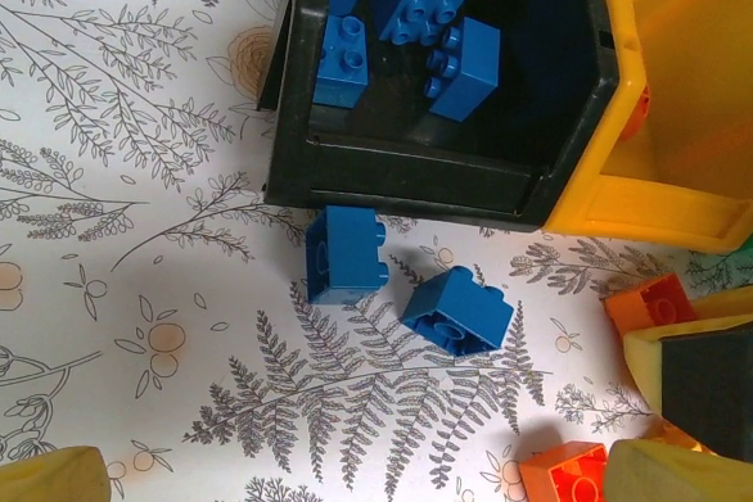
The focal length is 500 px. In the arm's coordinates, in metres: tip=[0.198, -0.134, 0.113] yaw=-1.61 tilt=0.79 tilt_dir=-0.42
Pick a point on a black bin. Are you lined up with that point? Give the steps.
Black bin: at (406, 167)
Spot straight below the gripper: (258, 444)
Gap right in the image ≈ 0.044 m
Gap up in the image ≈ 0.099 m
Image right, in the arm's axes = (cos(yaw), sin(yaw)) = (cos(-1.61), sin(-1.61)) = (-0.039, -0.999)
Image up, in the arm's axes = (-sin(yaw), cos(yaw)) = (0.999, -0.039)
Move = gap right × image right + gap up × image up = 0.044 × (-0.039, -0.999) + 0.099 × (0.999, -0.039) = (0.097, -0.048) m
Goal = tip + move = (0.198, -0.134) + (0.097, -0.048) = (0.295, -0.182) m
Distance to move = √(0.097² + (-0.048)²) = 0.108 m
Lined up (within 0.02 m)? 0.108 ≥ 0.02, so no
